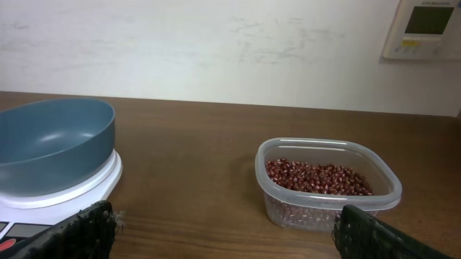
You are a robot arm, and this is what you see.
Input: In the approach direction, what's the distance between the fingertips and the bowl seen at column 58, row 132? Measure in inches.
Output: 10.0in
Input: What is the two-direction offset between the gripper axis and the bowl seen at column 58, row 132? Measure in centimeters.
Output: 26.8cm left, then 8.4cm down
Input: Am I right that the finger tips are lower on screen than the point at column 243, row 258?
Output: no
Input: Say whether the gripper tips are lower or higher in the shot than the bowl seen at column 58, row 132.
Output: lower
